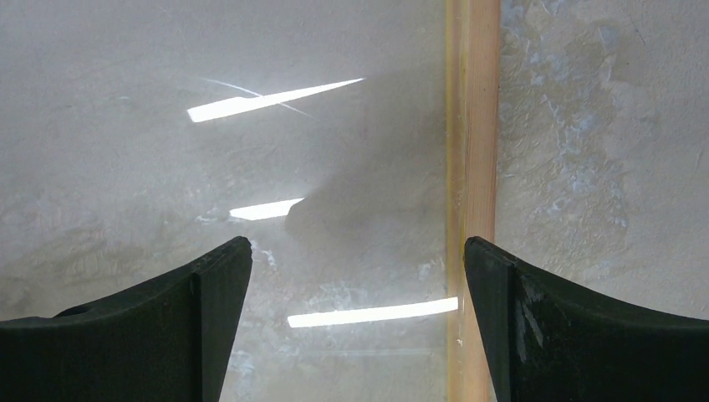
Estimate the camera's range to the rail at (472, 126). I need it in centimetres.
About 18.1 cm.
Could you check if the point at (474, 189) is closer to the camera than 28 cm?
Yes.
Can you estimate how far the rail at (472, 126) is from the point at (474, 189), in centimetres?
About 3.3 cm.
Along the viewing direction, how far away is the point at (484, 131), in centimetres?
About 18.2 cm.
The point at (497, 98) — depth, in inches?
About 7.0 in.
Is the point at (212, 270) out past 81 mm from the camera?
Yes.
